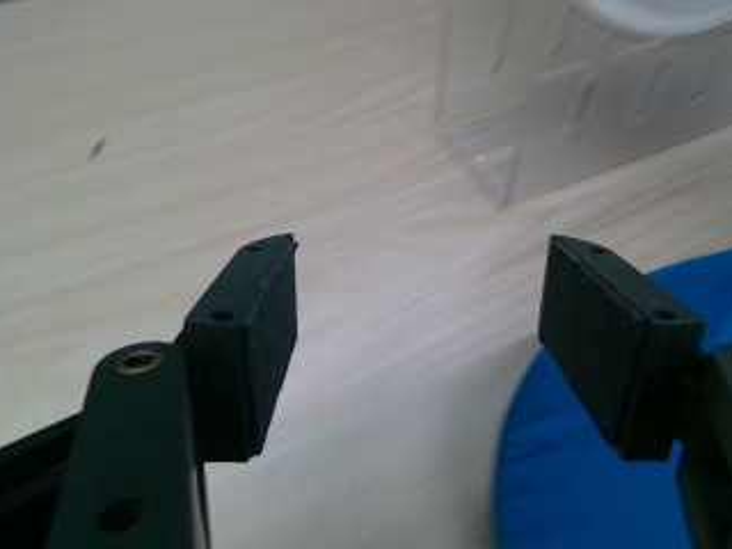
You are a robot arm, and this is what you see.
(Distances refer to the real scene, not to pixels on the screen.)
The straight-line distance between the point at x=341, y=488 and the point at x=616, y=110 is 188 millimeters.
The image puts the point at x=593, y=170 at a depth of 238 millimeters.
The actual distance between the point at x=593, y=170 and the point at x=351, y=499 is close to 187 millimeters.
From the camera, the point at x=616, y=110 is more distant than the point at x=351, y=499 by 51 millimeters.
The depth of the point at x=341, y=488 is 160 millimeters.
